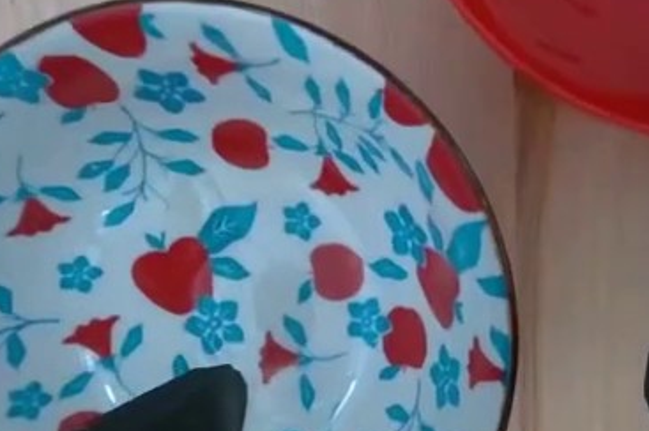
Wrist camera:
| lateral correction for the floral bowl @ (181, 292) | Left by 6.3 cm. |
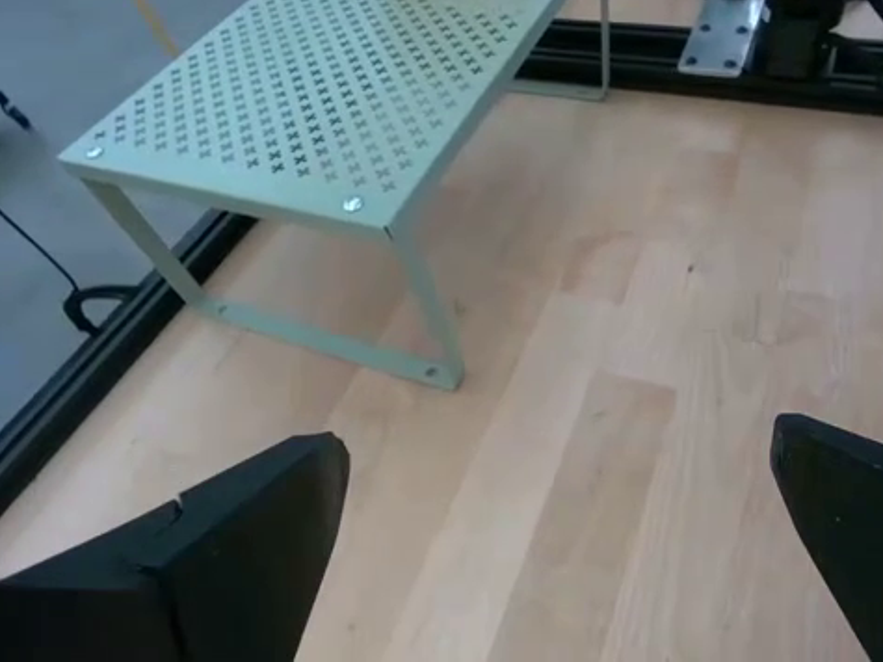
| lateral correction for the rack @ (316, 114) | Left by 10.6 cm. |
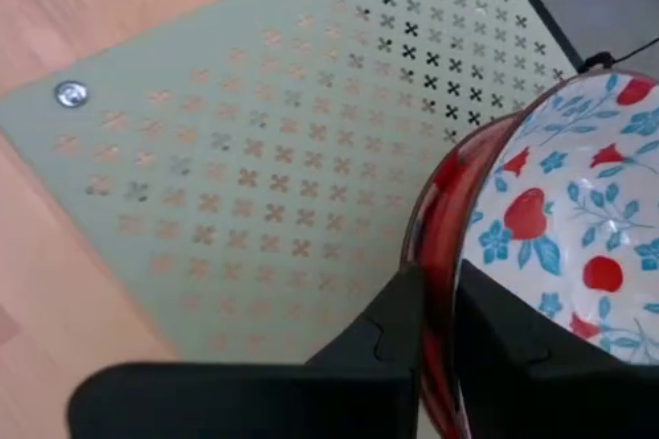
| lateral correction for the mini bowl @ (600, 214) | Right by 6.6 cm. |
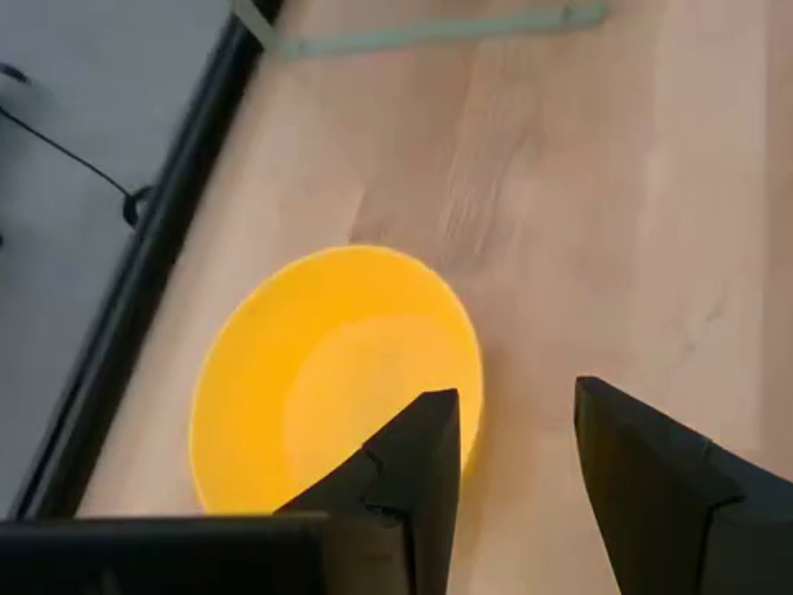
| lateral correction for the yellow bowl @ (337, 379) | Left by 6.7 cm. |
